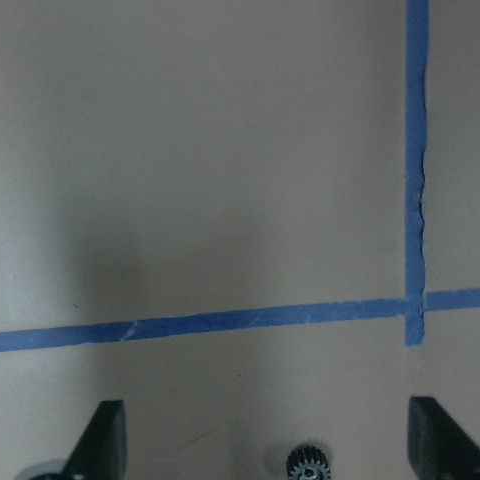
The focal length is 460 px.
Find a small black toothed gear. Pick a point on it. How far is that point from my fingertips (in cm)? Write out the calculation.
Where the fingertips would meet: pixel (263, 408), depth ≈ 16.0 cm
Small black toothed gear: pixel (308, 464), depth ≈ 23.4 cm
Forward = object depth - fingertip depth = 23.4 - 16.0 = 7.4 cm
Right of the fingertips ≈ 2.8 cm
Down from the fingertips ≈ 5.5 cm
Straight-line distance = √(forward² + right² + down²) = √(7.4² + 2.8² + 5.5²) = 9.6 cm
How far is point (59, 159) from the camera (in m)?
0.210
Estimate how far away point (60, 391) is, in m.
0.232
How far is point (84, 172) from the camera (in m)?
0.212
